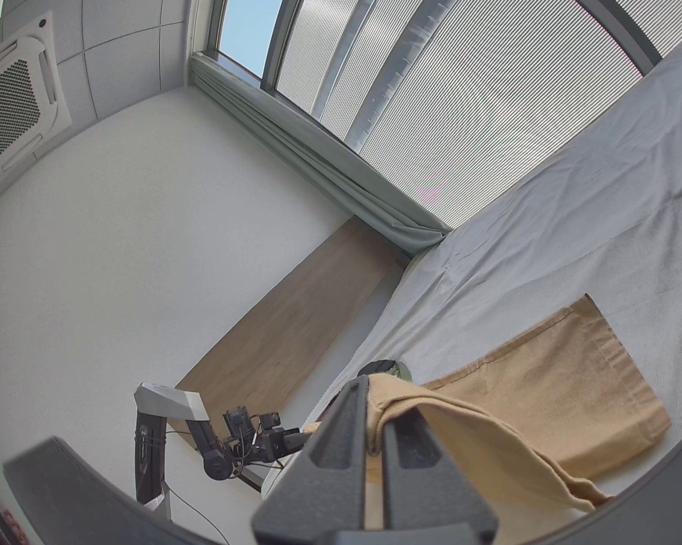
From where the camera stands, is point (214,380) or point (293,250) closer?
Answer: point (214,380)
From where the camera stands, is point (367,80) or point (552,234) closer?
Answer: point (552,234)
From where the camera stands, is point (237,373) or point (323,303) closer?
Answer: point (237,373)
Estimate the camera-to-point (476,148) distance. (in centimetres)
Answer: 88.4
